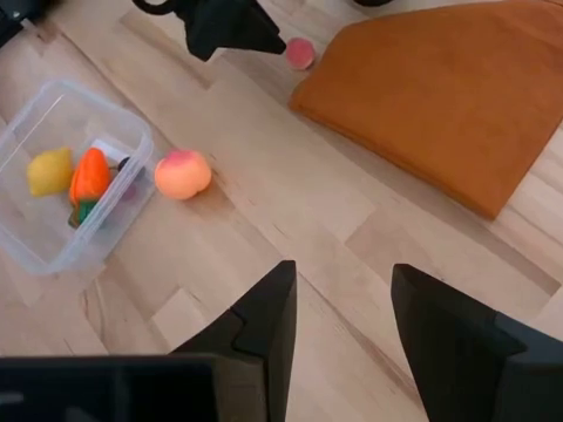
what's the side-to-side gap from the fingers to the yellow lemon at x=49, y=172
Roughly is fine.
My estimate is 0.28 metres left.
Question for the scene: gripper goes 0.5 metres ahead in its facing direction — is the yellow lemon at x=49, y=172 still beyond it? Return a boolean.
False
